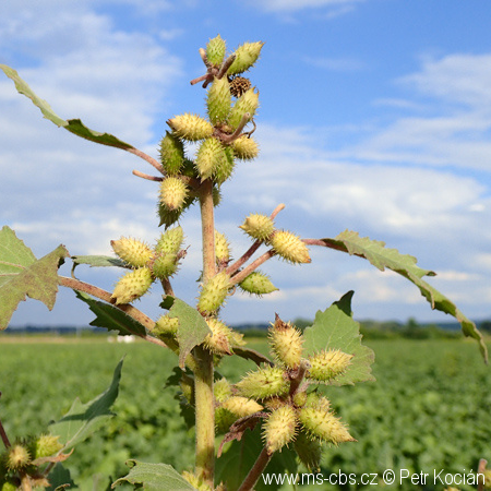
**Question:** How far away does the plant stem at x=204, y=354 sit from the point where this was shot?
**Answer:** 360 mm

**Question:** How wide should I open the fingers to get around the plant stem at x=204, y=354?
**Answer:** 8 mm

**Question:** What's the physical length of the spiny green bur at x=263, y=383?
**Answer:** 20 mm

